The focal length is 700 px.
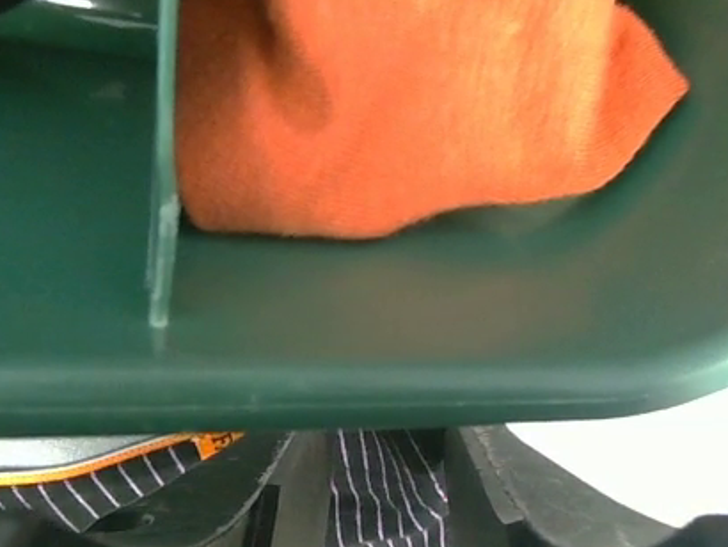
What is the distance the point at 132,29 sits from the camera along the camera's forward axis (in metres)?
0.107

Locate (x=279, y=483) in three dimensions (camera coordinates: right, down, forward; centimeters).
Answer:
(-1.1, 2.7, 8.7)

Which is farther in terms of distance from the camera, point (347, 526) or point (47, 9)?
point (347, 526)

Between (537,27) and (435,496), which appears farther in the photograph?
(435,496)

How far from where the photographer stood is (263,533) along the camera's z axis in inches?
2.85

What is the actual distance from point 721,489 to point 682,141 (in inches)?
7.07

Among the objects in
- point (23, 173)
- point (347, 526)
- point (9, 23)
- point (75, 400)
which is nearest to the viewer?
point (75, 400)

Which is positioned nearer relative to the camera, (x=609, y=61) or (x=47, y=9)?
(x=609, y=61)

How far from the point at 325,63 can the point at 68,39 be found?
61mm

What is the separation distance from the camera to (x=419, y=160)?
67 mm

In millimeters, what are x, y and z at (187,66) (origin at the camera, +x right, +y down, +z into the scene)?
(-16, -18, 63)

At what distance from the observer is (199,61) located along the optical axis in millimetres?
63

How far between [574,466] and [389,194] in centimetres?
15.0

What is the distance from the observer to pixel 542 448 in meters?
0.184

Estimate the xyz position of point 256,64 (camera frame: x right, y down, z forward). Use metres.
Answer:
(-0.009, -0.018, 0.062)

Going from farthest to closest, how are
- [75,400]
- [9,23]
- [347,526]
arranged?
[347,526] → [9,23] → [75,400]

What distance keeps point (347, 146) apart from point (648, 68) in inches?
1.46

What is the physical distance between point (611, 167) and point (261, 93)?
3.8cm

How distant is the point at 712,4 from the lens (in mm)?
75

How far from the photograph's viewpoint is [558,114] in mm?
70

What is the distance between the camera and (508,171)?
71 mm

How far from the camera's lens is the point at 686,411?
7.53 inches

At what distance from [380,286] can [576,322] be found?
18 millimetres
